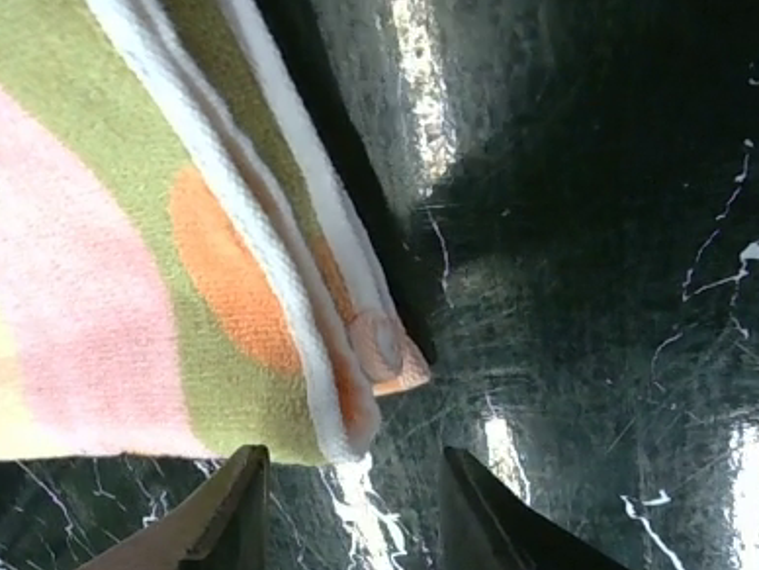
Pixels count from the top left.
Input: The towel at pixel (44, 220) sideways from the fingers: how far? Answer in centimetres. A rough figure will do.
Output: Approximately 7 centimeters left.
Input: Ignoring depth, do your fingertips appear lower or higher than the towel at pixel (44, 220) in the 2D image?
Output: In the 2D image, the fingertips appear lower than the towel at pixel (44, 220).
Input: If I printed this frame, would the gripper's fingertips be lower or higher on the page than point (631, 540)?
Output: The gripper's fingertips are higher in the frame.
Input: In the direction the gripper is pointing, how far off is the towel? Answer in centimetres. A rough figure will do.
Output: About 5 centimeters along the axis.
